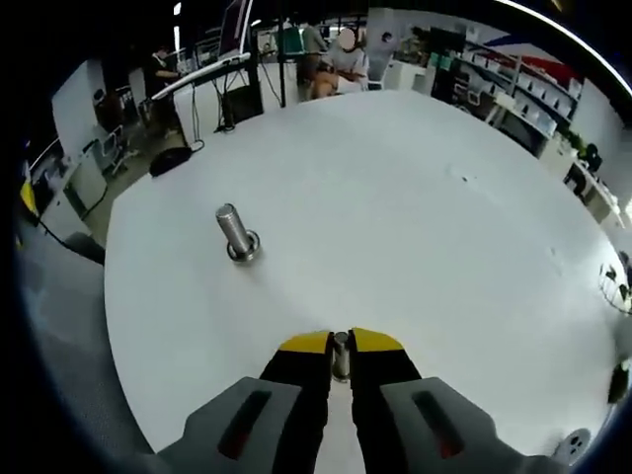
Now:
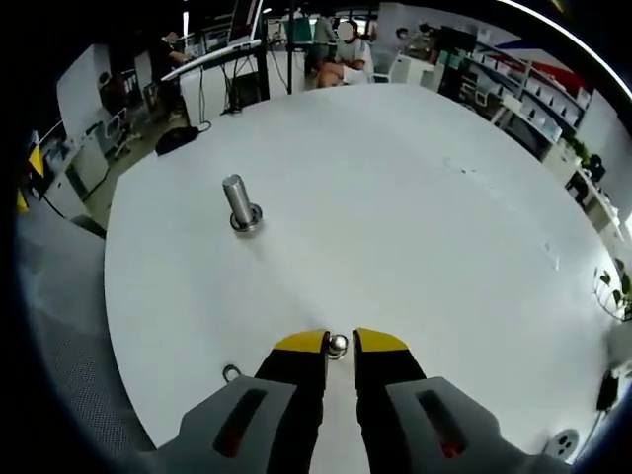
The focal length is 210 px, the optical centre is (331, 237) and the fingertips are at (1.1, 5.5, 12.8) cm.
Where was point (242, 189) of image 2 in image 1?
[236, 218]
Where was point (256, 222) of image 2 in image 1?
[254, 250]
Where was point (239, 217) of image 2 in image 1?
[236, 247]
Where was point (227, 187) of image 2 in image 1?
[221, 218]
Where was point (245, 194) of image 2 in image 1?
[240, 223]
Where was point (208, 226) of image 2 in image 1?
[205, 253]
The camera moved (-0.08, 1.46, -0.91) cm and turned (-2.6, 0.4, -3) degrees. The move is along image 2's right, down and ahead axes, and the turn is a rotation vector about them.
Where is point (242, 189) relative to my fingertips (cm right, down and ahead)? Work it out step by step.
Match in image 1: (236, 218)
Lens distortion: too large to triangulate
Depth by eye ≈ 16.8 cm
Right of the camera ≈ -7.8 cm
Down from the camera ≈ -4.2 cm
Offset = (right, down, depth) − fingertips = (-7.8, -4.2, 16.8) − (1.1, 5.5, 12.8) = (-8.9, -9.7, 4.0) cm
Between the fingers? no
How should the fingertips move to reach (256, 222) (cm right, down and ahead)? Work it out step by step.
Match in image 1: (254, 250)
Lens distortion: too large to triangulate
Depth by eye ≈ 19.7 cm
Right of the camera ≈ -7.4 cm
Down from the camera ≈ -1.5 cm
Offset = (right, down, depth) − fingertips = (-7.4, -1.5, 19.7) − (1.1, 5.5, 12.8) = (-8.5, -7.0, 6.9) cm
Between the fingers? no
